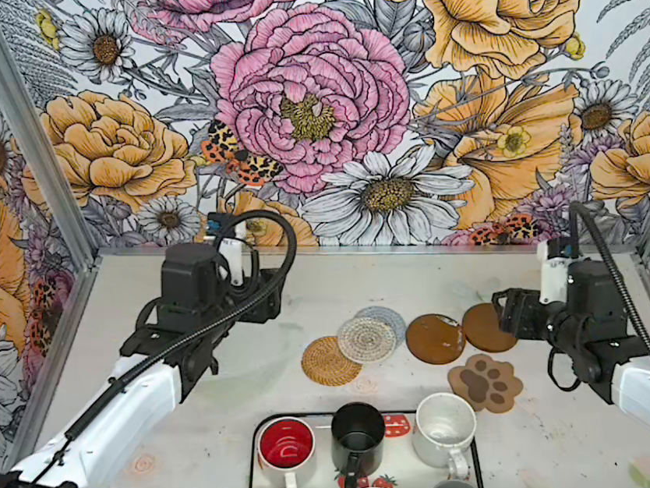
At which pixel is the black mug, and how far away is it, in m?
(358, 429), 0.921 m
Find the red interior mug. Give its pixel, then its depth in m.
(287, 443), 0.931 m
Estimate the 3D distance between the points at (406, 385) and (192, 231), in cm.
57.1
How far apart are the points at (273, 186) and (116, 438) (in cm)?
74.2
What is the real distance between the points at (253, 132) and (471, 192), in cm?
43.9
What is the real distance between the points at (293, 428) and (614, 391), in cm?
44.9
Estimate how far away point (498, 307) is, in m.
0.889
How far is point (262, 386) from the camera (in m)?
1.036
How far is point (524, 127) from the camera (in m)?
1.072
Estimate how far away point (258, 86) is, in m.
1.011
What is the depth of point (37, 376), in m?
1.092
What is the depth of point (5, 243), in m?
1.003
